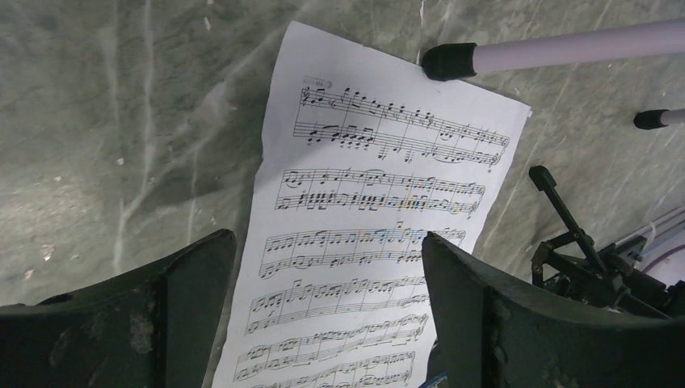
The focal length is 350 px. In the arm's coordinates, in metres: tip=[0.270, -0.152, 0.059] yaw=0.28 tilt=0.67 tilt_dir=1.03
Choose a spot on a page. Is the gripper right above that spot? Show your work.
Page: at (391, 143)
Where the gripper would land: (283, 192)
Error right in the picture ≈ 0.070 m
Error up in the picture ≈ 0.017 m
Picture right, in the arm's axes = (cos(yaw), sin(yaw)) = (cos(0.28), sin(0.28)) = (0.961, 0.276)
Picture up, in the arm's axes = (-sin(yaw), cos(yaw)) = (-0.276, 0.961)
Move = error right * picture right + error up * picture up = 0.070 * (0.961, 0.276) + 0.017 * (-0.276, 0.961) = (0.063, 0.036) m
New position = tip + move = (0.270, -0.152) + (0.063, 0.036) = (0.333, -0.116) m
Length of the move = sqrt(0.063^2 + 0.036^2) = 0.073 m
Lined up (within 0.02 m)? 0.073 >= 0.02, so no
